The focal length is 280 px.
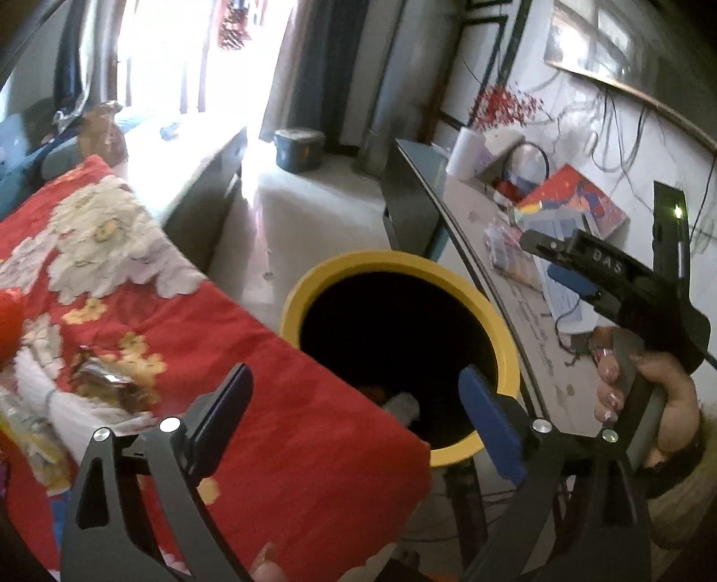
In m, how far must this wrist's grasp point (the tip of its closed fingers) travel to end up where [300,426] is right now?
0.051

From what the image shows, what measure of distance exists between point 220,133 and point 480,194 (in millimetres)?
1050

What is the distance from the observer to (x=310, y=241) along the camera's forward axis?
119.3 cm

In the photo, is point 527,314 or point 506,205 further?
point 506,205

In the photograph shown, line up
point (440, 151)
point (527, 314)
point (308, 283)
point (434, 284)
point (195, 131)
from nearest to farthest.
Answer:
point (308, 283) < point (434, 284) < point (527, 314) < point (195, 131) < point (440, 151)

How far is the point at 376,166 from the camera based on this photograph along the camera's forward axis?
1721 millimetres

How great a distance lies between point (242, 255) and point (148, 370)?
3.265 feet

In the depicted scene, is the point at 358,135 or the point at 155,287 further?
the point at 358,135

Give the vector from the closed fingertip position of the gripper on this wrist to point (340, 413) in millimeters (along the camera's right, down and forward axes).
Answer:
(-9, 35, 19)

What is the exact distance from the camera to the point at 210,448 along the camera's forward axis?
0.067m

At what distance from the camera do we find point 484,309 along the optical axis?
335 millimetres

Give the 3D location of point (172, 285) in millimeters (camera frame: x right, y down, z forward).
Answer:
(-146, -7, 183)

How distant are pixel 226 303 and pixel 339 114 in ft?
6.467

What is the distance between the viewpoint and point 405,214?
0.995 metres

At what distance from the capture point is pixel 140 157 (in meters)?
0.668

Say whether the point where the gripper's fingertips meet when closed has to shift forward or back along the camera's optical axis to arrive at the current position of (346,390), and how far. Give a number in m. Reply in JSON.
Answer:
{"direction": "forward", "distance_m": 0.034}

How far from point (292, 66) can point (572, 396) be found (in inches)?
82.79

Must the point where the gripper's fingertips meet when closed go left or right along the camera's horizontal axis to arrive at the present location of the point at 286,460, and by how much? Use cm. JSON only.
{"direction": "left", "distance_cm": 3.7}

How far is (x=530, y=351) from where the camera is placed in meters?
0.408

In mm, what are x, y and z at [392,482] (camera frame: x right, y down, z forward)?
(20, 105, 125)

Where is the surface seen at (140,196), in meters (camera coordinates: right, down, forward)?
(-0.552, -0.248, 0.507)

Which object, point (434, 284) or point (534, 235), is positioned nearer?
point (534, 235)

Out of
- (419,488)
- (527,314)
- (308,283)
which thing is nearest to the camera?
(419,488)

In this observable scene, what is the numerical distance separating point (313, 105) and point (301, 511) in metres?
2.026

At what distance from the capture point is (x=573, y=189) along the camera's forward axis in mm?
596

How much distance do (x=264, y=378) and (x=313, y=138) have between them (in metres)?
1.726

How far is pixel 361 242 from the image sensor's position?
1255mm
